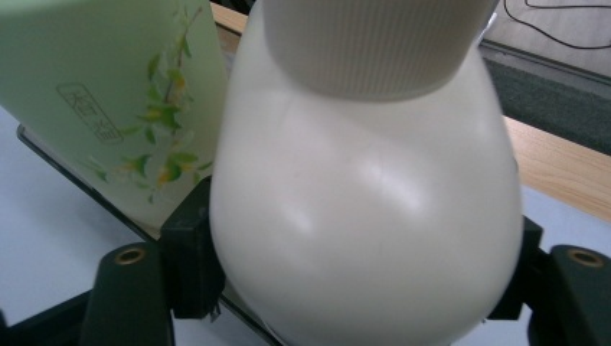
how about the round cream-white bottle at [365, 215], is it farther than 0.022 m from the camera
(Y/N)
Y

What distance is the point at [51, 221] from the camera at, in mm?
241 mm

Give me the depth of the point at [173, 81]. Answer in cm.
10.0 cm

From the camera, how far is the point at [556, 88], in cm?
121.5 cm

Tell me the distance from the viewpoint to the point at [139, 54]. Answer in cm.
8.7 cm

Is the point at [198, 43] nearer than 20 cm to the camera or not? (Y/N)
Y

